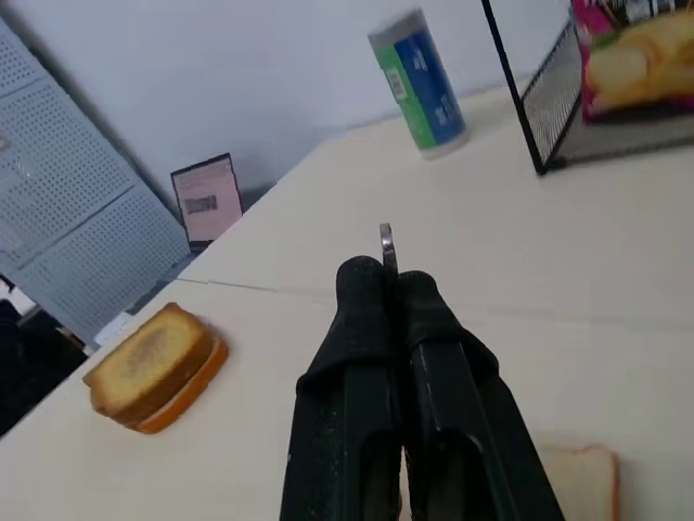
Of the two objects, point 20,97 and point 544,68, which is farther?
point 20,97

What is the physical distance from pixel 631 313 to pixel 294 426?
0.693 feet

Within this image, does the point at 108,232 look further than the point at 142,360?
Yes

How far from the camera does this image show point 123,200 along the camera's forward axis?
1.41 m

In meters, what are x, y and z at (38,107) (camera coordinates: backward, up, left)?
(-1.242, 0.456, 0.898)

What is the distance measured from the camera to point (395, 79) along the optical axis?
0.44m

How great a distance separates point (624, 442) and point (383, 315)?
0.15 m

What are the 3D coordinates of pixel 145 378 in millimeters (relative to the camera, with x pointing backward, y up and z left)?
(-346, -95, 160)

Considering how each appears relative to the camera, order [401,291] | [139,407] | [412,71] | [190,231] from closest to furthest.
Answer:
[401,291]
[139,407]
[412,71]
[190,231]

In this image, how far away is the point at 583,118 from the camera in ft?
1.19

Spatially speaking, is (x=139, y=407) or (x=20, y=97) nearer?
(x=139, y=407)

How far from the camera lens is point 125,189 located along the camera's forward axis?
55.42 inches

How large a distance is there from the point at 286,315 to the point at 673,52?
33.7 centimetres

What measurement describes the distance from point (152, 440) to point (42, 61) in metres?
1.47

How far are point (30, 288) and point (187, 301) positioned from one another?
100.5cm

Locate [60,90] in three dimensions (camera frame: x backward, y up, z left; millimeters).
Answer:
(-1284, 524, 862)

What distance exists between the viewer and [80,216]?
1317 mm

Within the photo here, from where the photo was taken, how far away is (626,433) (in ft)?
0.55

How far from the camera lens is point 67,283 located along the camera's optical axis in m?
1.29

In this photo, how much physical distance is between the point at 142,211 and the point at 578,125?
139.5 centimetres

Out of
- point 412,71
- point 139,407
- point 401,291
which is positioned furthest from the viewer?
point 412,71

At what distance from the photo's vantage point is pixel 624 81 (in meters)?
0.30

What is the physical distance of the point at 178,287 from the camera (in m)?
0.59
